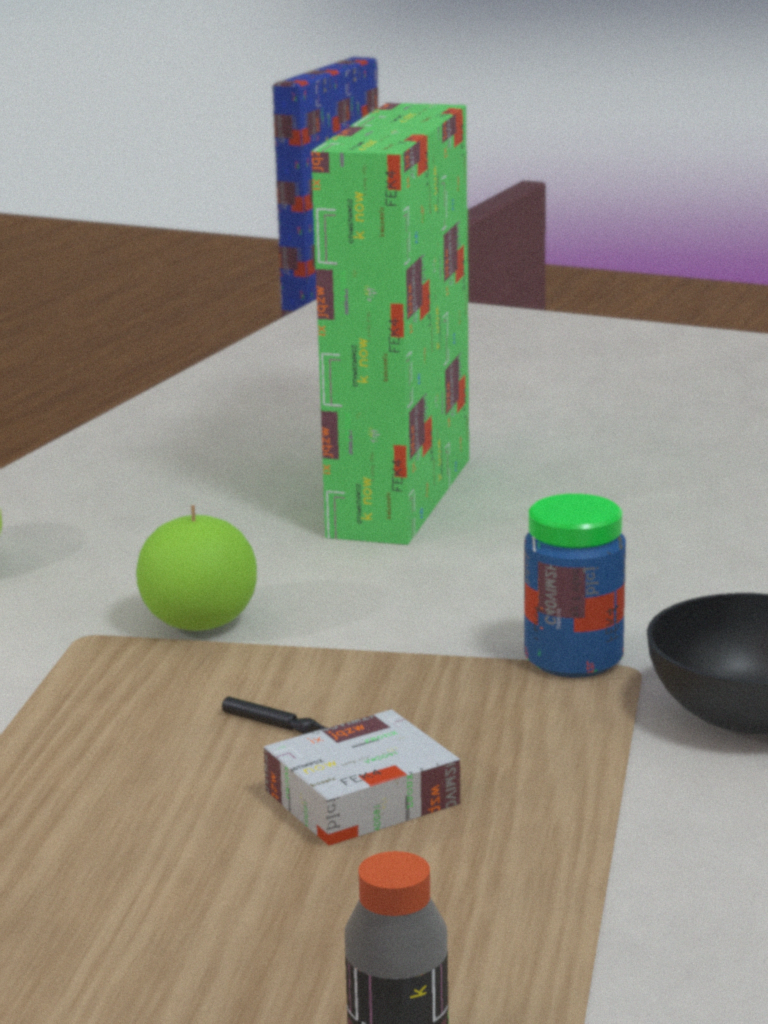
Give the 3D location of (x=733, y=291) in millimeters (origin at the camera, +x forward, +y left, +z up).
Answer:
(5590, -938, 592)

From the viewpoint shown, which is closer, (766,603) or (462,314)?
(766,603)

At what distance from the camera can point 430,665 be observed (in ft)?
4.19

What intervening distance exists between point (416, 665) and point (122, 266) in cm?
485.1

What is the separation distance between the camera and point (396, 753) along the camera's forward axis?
1.11 meters

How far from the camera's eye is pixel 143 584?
131.0cm

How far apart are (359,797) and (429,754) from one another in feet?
0.17

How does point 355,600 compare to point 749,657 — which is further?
point 355,600

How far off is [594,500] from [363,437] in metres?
0.24

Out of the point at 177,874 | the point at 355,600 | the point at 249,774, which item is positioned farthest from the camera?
the point at 355,600

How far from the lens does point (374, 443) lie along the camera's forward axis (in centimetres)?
144.2

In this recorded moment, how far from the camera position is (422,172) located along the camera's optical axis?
142.1 cm

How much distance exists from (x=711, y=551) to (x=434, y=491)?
21.1 cm

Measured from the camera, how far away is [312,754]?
1111 millimetres

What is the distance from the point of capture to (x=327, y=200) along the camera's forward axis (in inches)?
54.66

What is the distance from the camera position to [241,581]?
1.31 m

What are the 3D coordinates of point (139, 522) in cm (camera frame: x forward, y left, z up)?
(151.7, 17.8, -0.8)

